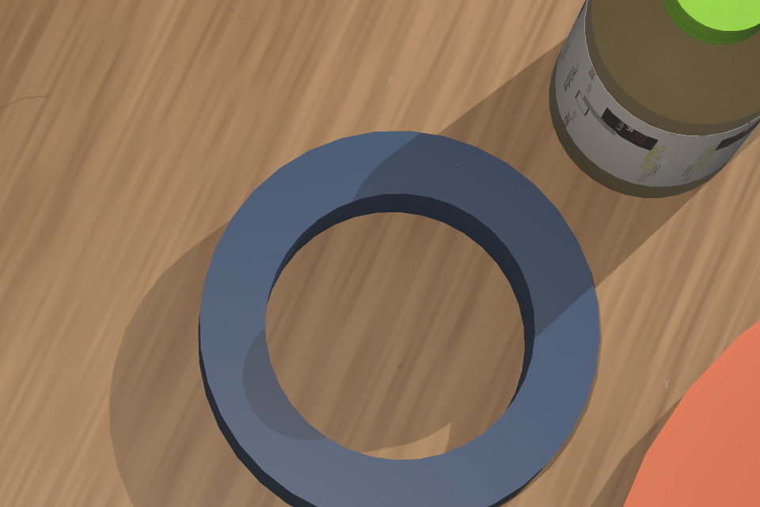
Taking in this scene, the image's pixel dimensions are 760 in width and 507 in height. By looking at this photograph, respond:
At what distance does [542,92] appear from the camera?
0.912m

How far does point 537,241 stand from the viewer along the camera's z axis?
2.881 feet

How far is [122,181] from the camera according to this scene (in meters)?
0.897

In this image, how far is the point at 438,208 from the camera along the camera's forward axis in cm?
88.8

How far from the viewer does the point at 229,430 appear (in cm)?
86.4

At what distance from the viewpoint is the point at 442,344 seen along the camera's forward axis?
35.22 inches

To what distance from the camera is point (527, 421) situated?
2.846 feet

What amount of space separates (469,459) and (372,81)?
0.120 m

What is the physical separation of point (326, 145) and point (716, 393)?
0.131m

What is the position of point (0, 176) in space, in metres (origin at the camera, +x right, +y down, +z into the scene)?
(-0.109, -0.022, 0.895)

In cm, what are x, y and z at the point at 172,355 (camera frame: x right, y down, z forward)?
(-5.9, 2.9, 88.8)

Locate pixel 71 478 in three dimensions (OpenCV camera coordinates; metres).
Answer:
(-0.087, 0.064, 0.878)

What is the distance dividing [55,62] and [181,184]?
0.052 metres

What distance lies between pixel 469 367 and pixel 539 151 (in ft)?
0.222

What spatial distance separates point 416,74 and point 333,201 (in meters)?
0.056

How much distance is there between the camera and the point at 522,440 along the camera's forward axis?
0.866 metres

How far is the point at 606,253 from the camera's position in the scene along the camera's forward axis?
2.965 feet

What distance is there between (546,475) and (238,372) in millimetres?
96
